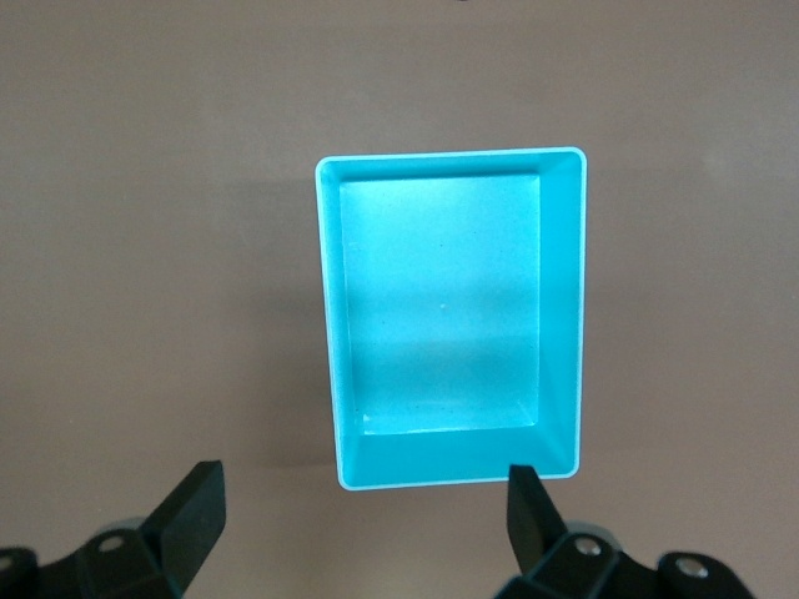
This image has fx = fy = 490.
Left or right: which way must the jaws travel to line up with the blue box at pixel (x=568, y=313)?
right
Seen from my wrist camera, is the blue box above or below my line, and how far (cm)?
up by 1.1 cm
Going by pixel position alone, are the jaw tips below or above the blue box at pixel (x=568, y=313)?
below
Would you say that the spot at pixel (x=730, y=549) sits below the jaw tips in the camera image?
yes
